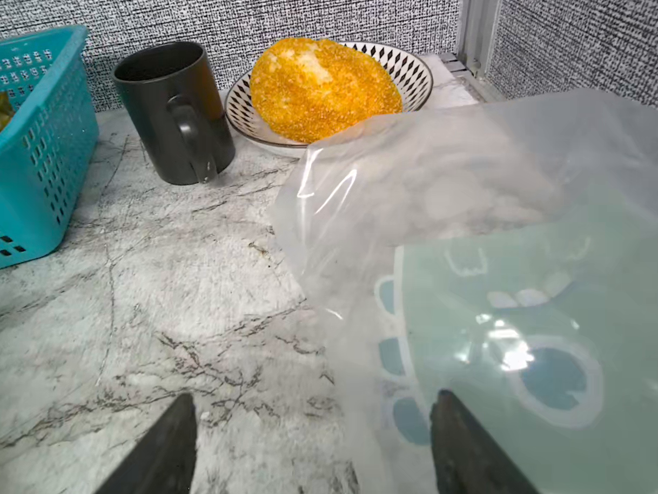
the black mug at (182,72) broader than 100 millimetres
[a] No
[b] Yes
a
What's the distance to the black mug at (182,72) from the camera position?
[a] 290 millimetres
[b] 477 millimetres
a
